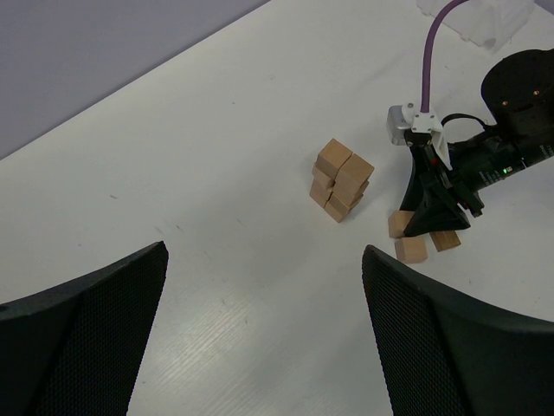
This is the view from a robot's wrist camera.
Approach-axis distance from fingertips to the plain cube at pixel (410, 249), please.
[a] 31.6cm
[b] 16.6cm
b
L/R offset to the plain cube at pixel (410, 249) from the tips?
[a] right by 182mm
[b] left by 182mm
a
